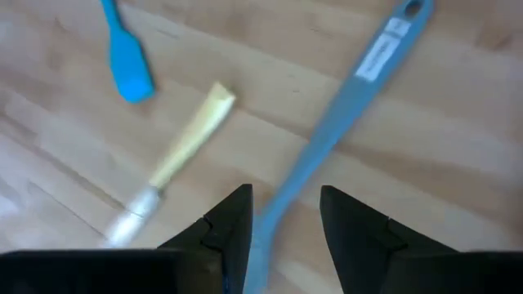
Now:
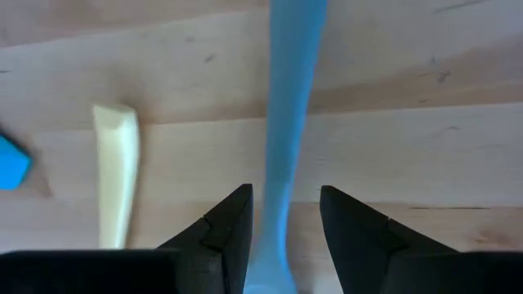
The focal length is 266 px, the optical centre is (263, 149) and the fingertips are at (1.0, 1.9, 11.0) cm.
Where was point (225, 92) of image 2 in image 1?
[293, 114]
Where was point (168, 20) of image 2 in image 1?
[284, 60]
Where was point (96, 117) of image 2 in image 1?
[214, 88]
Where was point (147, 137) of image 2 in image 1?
[231, 115]
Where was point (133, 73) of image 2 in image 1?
[247, 76]
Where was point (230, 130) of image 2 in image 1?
[284, 137]
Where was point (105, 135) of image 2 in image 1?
[213, 100]
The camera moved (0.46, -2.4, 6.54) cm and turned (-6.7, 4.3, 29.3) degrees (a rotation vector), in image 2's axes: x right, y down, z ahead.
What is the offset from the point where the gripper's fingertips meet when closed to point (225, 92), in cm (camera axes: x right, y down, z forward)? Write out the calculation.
In image 1: (293, 114)
Lens distortion: small
With the camera's turn undone = (293, 114) rotated by (6.7, -4.3, -29.3) degrees = (245, 78)
Shift in x = 245 - 225 = 20 px
Pixels from centre = 245 - 263 = -18 px
Depth = (focal length · move right - pixels from centre · move ahead) / shift = (266 · 0.46 - (-18) · 6.54) / 20 = (122.36 - (-117.72)) / 20 = 240.08 / 20 = 12.0 cm
Right of the camera = (x - centre x) · depth / focal length = (225 - 263) · 12.0 / 266 = -1.7 cm
Down from the camera = (y - centre y) · depth / focal length = (92 - 149) · 12.0 / 266 = -2.6 cm
From the fingertips = (right, down, depth) - fingertips = (-1.7, -2.6, 12.0) - (1.0, 1.9, 11.0) = (-2.7, -4.5, 1.0) cm
Between the fingers? no
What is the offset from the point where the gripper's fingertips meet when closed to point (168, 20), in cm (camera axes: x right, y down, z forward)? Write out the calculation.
In image 1: (284, 60)
Lens distortion: small
With the camera's turn undone = (284, 60) rotated by (6.7, -4.3, -29.3) degrees = (209, 31)
Shift in x = 209 - 168 = 41 px
Pixels from centre = 209 - 263 = -54 px
Depth = (focal length · move right - pixels from centre · move ahead) / shift = (266 · 0.46 - (-54) · 6.54) / 41 = (122.36 - (-353.16)) / 41 = 475.52 / 41 = 11.6 cm
Right of the camera = (x - centre x) · depth / focal length = (168 - 263) · 11.6 / 266 = -4.1 cm
Down from the camera = (y - centre y) · depth / focal length = (20 - 149) · 11.6 / 266 = -5.6 cm
From the fingertips = (right, down, depth) - fingertips = (-4.1, -5.6, 11.6) - (1.0, 1.9, 11.0) = (-5.1, -7.5, 0.6) cm
Between the fingers? no
